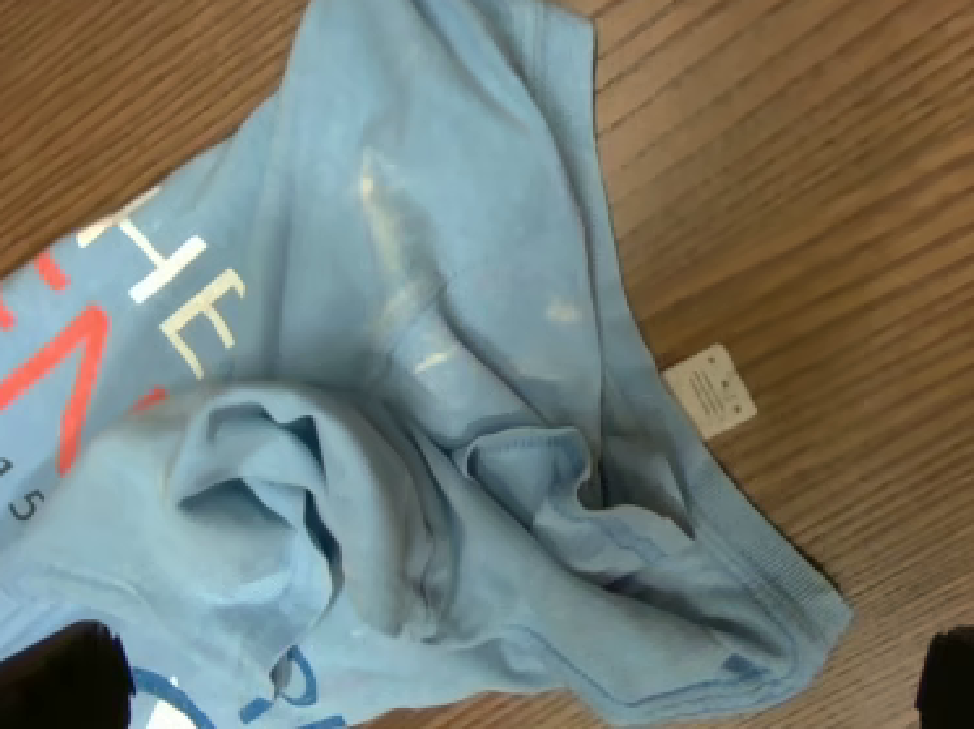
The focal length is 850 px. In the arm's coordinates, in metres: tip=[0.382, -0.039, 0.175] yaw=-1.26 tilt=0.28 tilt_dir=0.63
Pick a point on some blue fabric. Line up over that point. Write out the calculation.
Blue fabric: pixel (411, 516)
Spot straight below the gripper: (573, 383)
Error right in the picture ≈ -0.044 m
Error up in the picture ≈ -0.032 m
Picture right, in the arm's axes = (cos(yaw), sin(yaw)) = (cos(-1.26), sin(-1.26)) = (0.306, -0.952)
Picture up, in the arm's axes = (-sin(yaw), cos(yaw)) = (0.952, 0.306)
Move = error right * picture right + error up * picture up = -0.044 * (0.306, -0.952) + (-0.032) * (0.952, 0.306) = (-0.044, 0.032) m
Target = tip + move = (0.382, -0.039) + (-0.044, 0.032) = (0.338, -0.007) m
Distance to move = sqrt((-0.044)^2 + 0.032^2) = 0.054 m
Lined up to begin with (within 0.02 m)? 0.054 >= 0.02, so no
